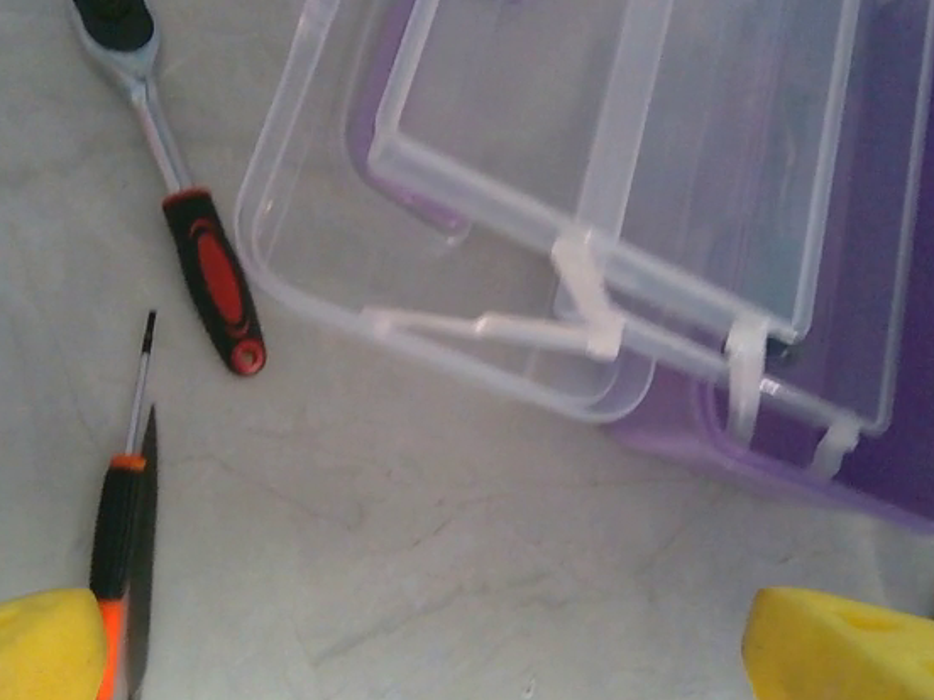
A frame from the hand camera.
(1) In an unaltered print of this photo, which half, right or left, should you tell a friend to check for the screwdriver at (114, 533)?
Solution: Left
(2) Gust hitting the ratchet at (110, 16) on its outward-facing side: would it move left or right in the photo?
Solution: Right
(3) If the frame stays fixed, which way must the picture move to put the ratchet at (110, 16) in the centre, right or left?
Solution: Right
